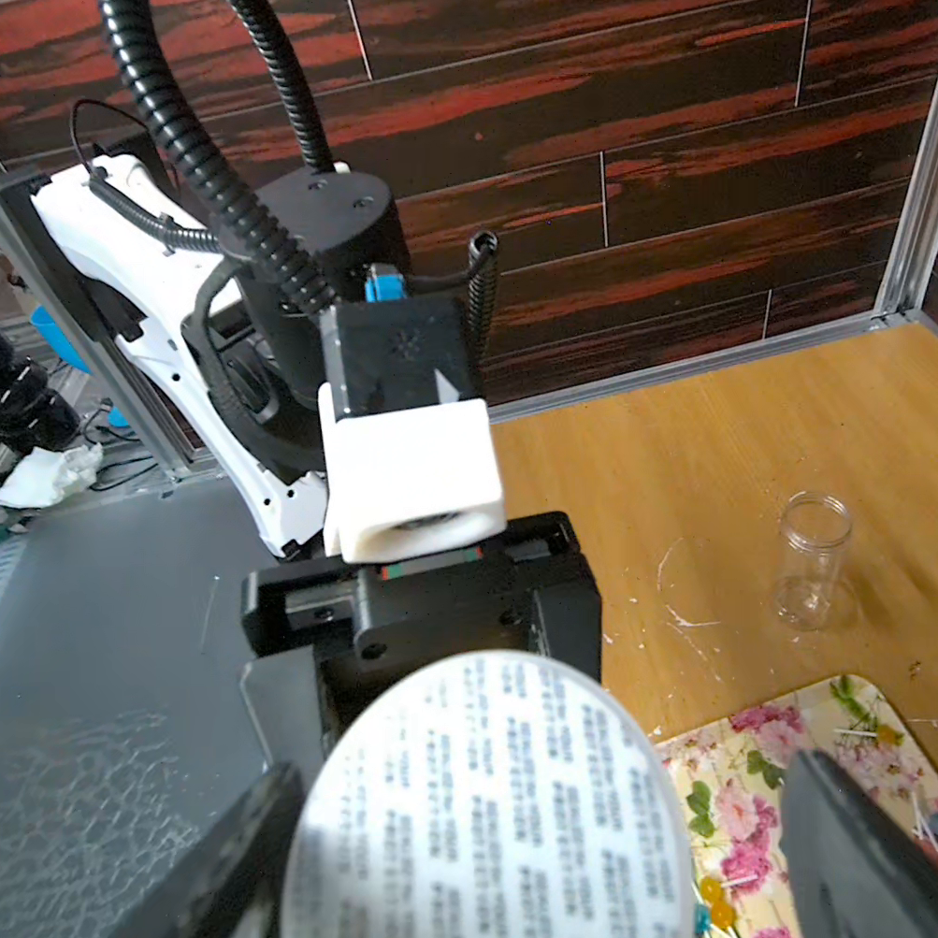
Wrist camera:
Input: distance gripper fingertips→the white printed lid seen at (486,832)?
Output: 14 millimetres.
